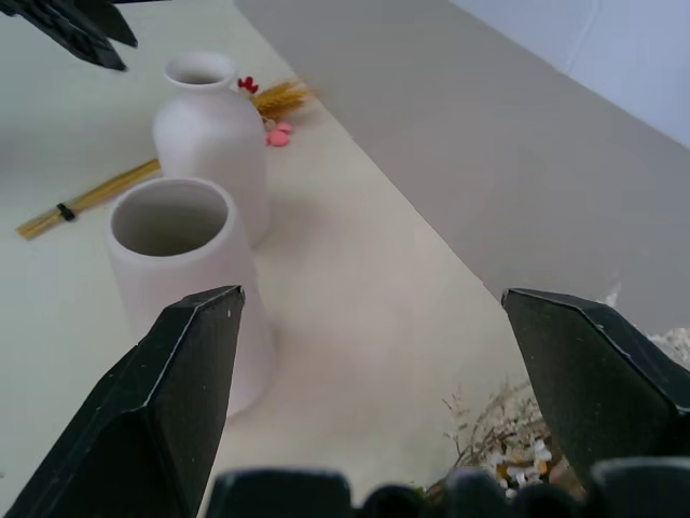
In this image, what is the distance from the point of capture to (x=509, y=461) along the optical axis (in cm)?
20.0

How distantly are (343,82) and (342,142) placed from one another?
13.5 cm

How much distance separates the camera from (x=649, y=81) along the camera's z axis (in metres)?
0.56

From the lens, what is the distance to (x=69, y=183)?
384 mm

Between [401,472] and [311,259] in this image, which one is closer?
[401,472]

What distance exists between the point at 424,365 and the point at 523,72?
55.4 cm

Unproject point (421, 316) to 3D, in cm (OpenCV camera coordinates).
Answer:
(6.2, 4.6, 33.7)

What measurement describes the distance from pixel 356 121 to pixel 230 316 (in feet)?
1.49

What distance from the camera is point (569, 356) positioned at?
77 millimetres

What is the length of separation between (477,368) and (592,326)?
25.7cm

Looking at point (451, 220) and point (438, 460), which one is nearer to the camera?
point (438, 460)

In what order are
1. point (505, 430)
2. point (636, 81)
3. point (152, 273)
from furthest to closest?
point (636, 81)
point (505, 430)
point (152, 273)

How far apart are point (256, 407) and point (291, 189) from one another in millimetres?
216

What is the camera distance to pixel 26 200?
365 mm

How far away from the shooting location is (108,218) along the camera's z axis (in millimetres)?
180

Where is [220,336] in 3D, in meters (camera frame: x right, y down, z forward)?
(-0.024, 0.016, 0.086)

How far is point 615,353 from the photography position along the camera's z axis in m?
0.07

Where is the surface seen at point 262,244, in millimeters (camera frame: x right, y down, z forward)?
(-67, -11, 364)

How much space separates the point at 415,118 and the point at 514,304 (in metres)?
0.47

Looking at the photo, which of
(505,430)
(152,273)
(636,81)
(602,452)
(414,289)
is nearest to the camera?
(602,452)

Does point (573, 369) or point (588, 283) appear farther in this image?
point (588, 283)

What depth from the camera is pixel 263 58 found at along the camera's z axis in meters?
0.58

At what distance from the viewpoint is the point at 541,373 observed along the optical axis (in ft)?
0.29
